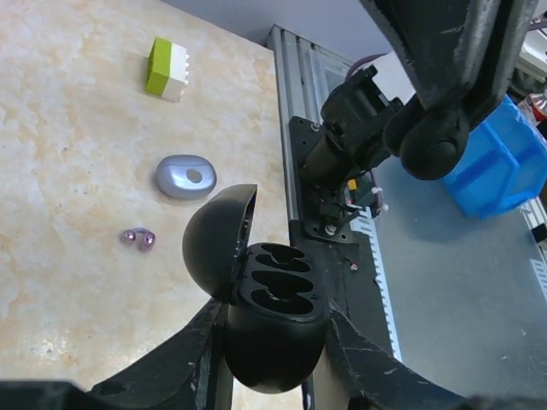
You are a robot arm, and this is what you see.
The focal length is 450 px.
(1) width of the green-and-white block? No need to be exact. Say it as you would aloud.
Solution: Five centimetres
(2) Length of the straight line joining the green-and-white block located at x=168, y=57 and the blue bin located at x=497, y=176? No need to be exact. Say it as you would aloud.
Solution: Forty-nine centimetres
(3) I need to know which of the blue bin and the green-and-white block is farther from the camera.
Solution: The blue bin
